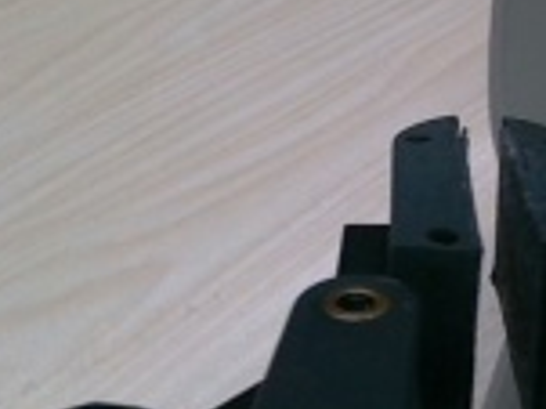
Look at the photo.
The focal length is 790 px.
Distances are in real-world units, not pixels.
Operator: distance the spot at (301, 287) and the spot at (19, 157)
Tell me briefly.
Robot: Best guess: 12.4 cm.
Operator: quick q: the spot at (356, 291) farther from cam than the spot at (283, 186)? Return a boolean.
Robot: false
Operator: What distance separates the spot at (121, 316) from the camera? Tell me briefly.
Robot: Close to 26.7 cm.
